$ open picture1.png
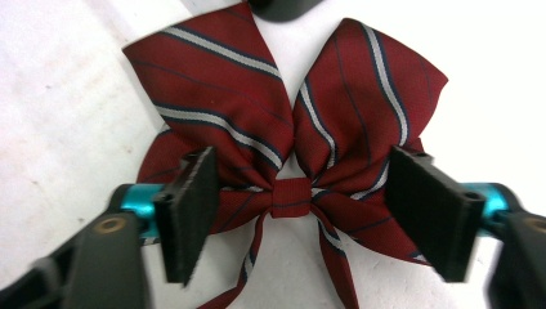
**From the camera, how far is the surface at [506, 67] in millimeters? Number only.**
142

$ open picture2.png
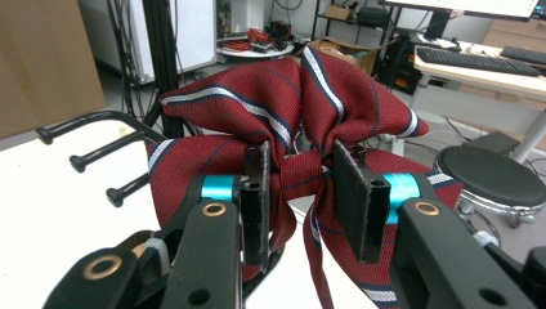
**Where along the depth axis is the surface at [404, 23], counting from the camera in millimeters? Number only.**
2497

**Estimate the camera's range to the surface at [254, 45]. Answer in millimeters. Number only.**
2647

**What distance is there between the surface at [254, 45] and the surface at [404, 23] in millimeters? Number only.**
1377

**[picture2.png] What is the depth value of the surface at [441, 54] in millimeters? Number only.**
1134

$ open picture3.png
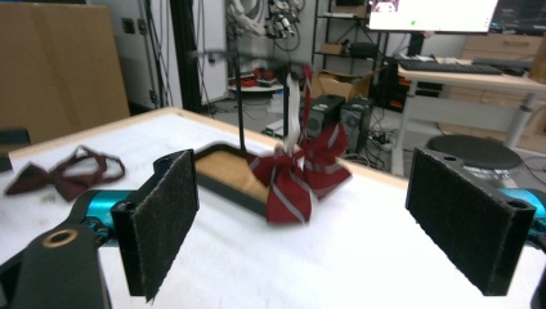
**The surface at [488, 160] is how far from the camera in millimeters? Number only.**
1003

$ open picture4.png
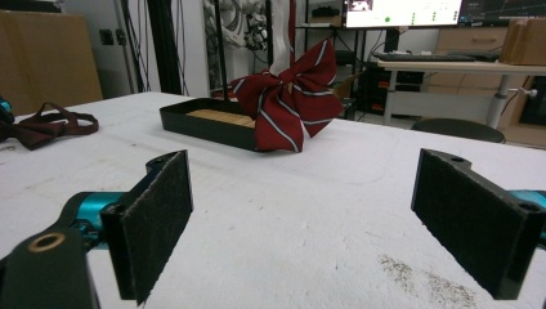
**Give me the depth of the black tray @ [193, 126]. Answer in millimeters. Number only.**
383

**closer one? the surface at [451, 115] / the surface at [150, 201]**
surface at [150, 201]

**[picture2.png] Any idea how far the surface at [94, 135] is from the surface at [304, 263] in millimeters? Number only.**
441

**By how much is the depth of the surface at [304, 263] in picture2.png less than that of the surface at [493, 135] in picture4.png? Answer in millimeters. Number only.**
678

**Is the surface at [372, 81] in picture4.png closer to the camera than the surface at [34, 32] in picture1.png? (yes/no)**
no

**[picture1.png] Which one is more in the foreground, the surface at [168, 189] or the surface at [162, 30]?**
surface at [168, 189]

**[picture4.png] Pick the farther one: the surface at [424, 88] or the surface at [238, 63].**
surface at [238, 63]

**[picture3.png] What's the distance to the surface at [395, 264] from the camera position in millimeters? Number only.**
312

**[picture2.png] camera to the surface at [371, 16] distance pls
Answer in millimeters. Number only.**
2445

